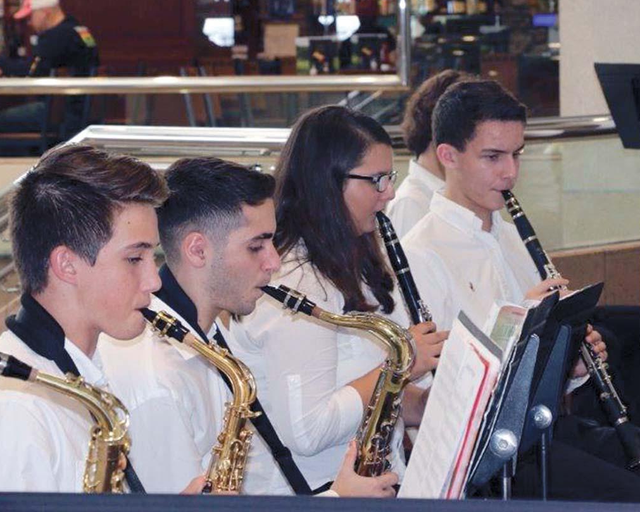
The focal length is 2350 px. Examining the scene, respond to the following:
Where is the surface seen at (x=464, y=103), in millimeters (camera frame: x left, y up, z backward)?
(-425, 449, -6918)

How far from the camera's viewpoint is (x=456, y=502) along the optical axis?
1955 mm

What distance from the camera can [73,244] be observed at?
390 centimetres

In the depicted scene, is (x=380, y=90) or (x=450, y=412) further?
(x=380, y=90)

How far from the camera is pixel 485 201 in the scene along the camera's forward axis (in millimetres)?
6855

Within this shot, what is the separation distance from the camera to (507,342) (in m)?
3.61

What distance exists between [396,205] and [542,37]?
40.2ft

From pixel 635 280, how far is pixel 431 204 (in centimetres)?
422

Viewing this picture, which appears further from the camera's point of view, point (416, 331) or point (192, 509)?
point (416, 331)

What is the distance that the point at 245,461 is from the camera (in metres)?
4.51

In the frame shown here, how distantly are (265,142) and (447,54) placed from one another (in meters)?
10.4

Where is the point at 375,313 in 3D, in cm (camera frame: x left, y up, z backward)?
(-14, -14, -577)

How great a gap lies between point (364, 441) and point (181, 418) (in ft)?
2.32

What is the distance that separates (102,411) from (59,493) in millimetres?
1706

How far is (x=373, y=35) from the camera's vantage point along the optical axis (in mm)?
22311

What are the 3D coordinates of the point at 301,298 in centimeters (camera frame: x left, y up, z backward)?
(4, -9, -489)

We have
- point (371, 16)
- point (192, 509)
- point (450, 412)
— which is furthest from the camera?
point (371, 16)

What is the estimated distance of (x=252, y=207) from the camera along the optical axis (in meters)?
4.96

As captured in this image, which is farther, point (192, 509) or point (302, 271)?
point (302, 271)

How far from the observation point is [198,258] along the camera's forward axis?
4867 millimetres

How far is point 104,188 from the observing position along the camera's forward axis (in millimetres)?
4020

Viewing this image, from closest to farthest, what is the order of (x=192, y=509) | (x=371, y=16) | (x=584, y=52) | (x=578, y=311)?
(x=192, y=509), (x=578, y=311), (x=584, y=52), (x=371, y=16)

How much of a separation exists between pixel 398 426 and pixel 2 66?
1620 cm
